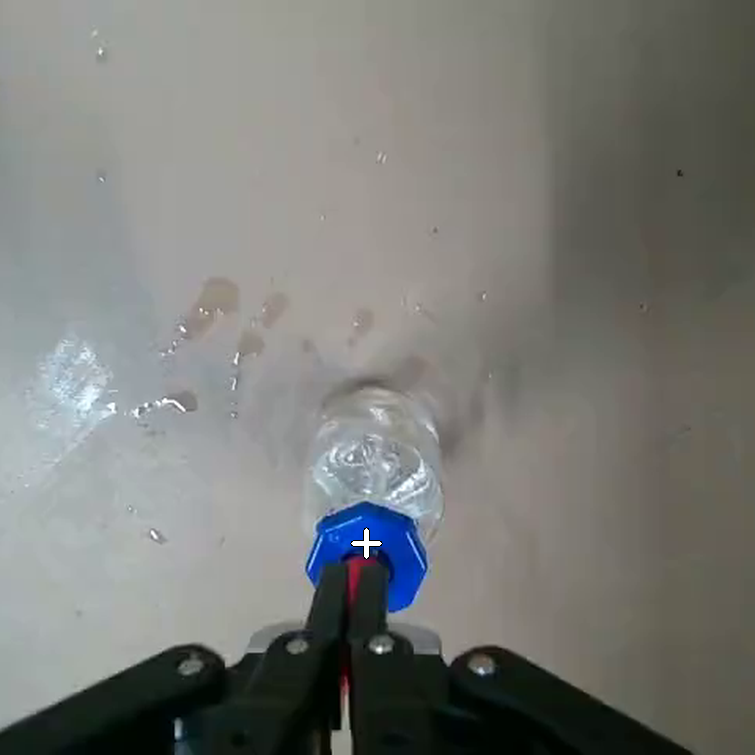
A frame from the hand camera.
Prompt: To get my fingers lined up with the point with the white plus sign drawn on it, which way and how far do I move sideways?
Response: right 2 millimeters

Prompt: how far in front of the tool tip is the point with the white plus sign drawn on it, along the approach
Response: 20 millimeters

